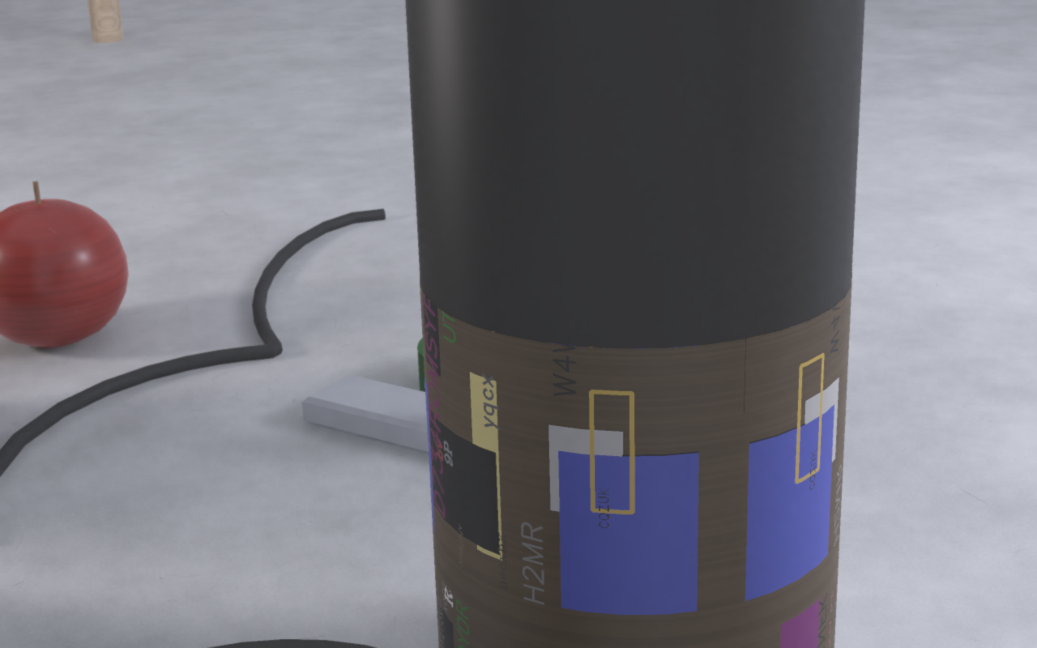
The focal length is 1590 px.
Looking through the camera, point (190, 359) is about 0.696 m away.
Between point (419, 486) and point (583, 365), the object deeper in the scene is point (419, 486).
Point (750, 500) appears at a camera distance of 0.302 m.
